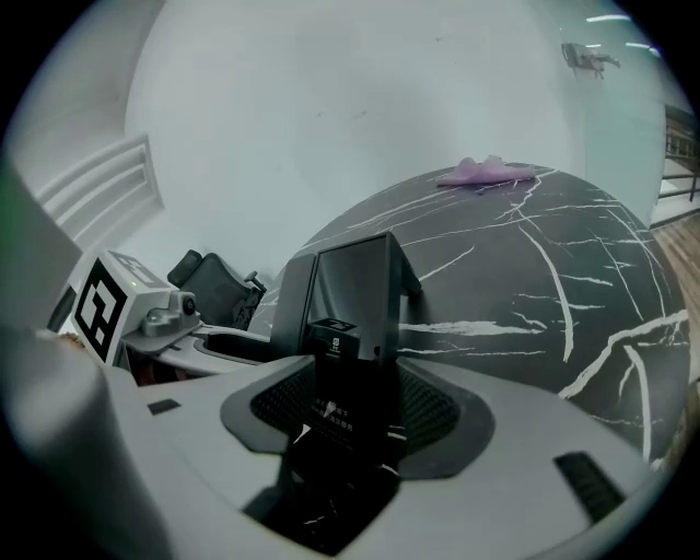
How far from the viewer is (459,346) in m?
0.121

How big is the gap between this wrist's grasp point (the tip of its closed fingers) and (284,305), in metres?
0.060

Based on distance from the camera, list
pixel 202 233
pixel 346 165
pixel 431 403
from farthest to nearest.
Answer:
pixel 202 233, pixel 346 165, pixel 431 403

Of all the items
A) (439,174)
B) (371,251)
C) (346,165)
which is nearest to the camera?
(371,251)

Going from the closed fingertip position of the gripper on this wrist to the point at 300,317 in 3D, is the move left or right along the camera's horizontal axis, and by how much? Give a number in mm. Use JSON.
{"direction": "left", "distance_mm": 32}

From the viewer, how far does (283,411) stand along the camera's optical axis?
0.200ft

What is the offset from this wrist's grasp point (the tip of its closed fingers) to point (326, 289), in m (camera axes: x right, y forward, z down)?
(-0.012, 0.008, -0.044)

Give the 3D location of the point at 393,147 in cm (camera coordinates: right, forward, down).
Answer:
(14.2, 48.2, -45.6)

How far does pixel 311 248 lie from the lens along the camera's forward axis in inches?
19.33

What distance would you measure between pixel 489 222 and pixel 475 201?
82 mm

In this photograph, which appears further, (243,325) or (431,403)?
(243,325)

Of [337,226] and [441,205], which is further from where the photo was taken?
[337,226]

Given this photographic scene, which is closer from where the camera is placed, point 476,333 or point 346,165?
point 476,333

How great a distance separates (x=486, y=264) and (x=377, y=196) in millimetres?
484

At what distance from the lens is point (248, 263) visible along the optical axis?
1.094 meters

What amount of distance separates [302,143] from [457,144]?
56.9 centimetres

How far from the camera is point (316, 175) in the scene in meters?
0.609

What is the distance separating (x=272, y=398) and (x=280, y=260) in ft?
3.443

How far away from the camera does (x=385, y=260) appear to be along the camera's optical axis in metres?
0.101

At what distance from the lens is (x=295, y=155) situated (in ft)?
1.846

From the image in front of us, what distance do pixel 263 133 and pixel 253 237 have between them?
1.949ft

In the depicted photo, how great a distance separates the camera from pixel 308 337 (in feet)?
0.360

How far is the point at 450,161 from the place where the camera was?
0.457 meters

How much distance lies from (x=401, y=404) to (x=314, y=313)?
80 millimetres

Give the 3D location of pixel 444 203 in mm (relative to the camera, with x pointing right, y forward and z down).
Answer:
(188, 296, -150)

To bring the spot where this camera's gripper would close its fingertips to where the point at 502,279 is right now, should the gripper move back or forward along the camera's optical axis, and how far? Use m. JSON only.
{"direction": "forward", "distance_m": 0.030}

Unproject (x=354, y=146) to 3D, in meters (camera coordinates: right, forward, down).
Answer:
(0.008, 0.507, -0.477)
